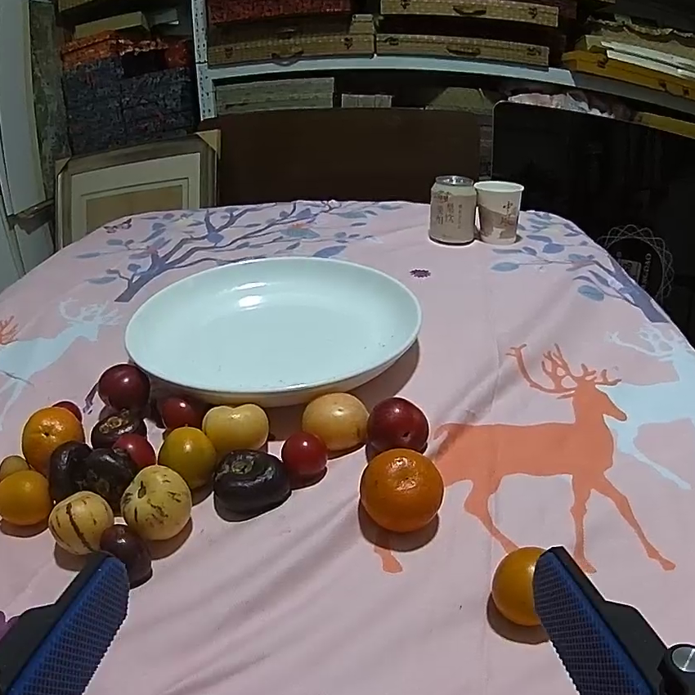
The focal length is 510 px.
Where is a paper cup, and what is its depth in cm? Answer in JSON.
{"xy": [499, 210], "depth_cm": 63.4}
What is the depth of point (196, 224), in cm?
78.5
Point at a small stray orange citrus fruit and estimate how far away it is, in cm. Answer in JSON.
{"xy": [517, 584], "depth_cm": 21.0}
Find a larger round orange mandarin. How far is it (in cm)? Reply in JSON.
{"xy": [402, 490], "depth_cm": 25.8}
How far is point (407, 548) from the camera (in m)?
0.263
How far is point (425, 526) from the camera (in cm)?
27.5
